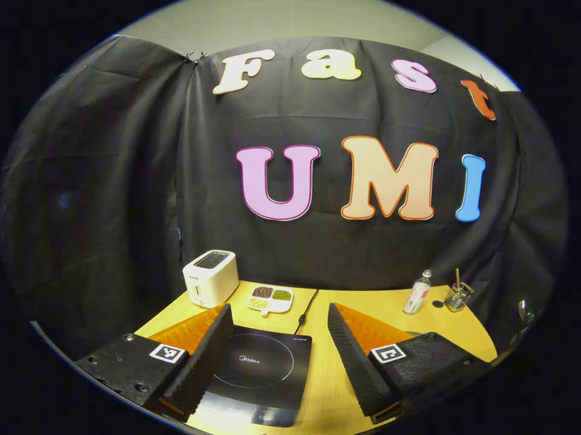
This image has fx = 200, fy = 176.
* **depth at the bottle near (417, 292) (inches):** 18.3
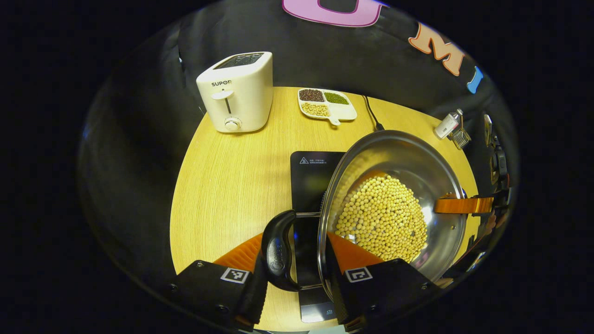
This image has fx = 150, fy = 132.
* **depth at the point at (297, 58) (inches):** 11.0
